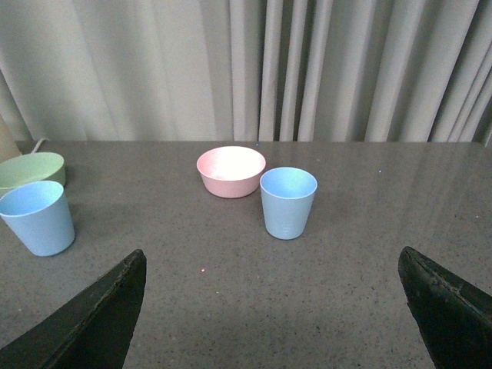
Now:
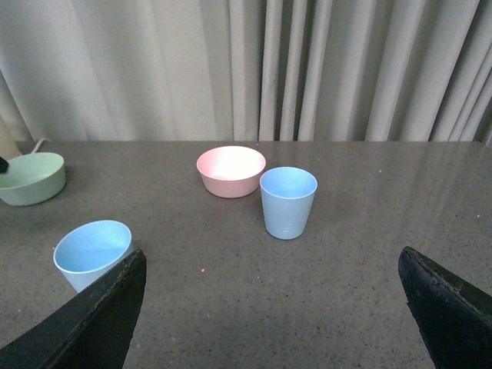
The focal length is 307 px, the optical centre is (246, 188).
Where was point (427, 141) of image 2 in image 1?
[427, 142]
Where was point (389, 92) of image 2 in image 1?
[388, 93]
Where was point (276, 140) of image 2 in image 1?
[276, 140]
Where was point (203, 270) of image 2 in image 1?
[203, 270]
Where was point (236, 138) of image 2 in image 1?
[236, 138]
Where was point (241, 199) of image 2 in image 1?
[240, 199]
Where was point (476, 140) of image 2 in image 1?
[475, 140]
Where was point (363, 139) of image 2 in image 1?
[362, 140]
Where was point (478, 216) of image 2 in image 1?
[477, 217]
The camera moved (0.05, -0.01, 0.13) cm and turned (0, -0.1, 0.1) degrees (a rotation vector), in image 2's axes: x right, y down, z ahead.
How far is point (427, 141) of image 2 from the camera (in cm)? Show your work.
Match in image 1: (427, 142)
Lens distortion: small
Without the rotation = (427, 142) rotated by (0, 0.1, -0.1) degrees = (428, 142)
Disparity in x = 428 - 427 = 1 px, too small to triangulate
Depth ≈ 71.7 cm
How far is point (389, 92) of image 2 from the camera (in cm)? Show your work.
Match in image 1: (388, 93)
Lens distortion: small
Without the rotation = (388, 93) rotated by (0, 0.1, -0.1) degrees = (388, 93)
Disparity in x = 388 - 389 = -1 px, too small to triangulate
Depth ≈ 64.7 cm
